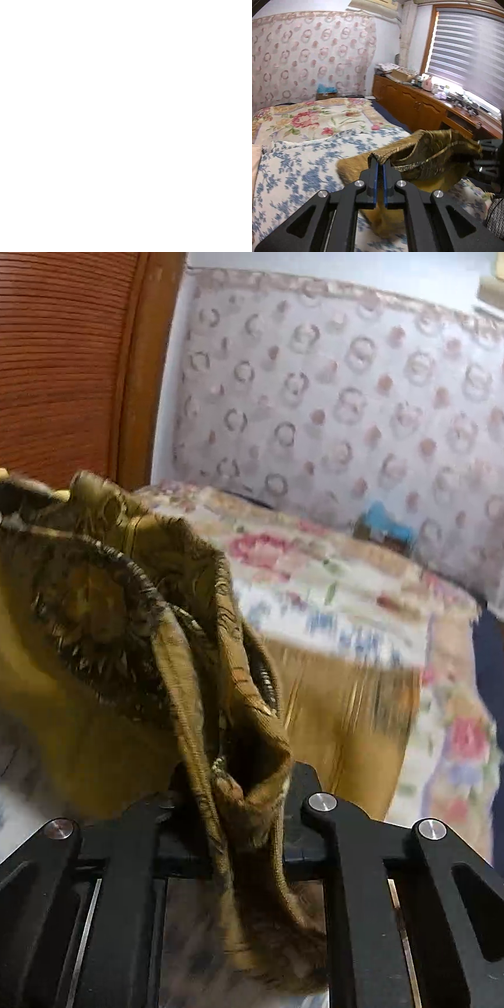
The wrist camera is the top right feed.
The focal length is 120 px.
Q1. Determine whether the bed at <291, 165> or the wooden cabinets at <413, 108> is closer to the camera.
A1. It looks like the bed is nearer.

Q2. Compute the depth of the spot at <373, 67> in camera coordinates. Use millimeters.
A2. Its depth is about 2032 millimeters.

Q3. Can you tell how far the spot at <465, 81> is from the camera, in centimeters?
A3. Looks like 122.9 centimeters.

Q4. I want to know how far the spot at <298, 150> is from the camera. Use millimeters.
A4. I'd estimate 289 millimeters.

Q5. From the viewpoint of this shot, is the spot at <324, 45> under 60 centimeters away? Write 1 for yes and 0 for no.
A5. 0

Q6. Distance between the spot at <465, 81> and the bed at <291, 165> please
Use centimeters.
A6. It's about 188.7 centimeters.

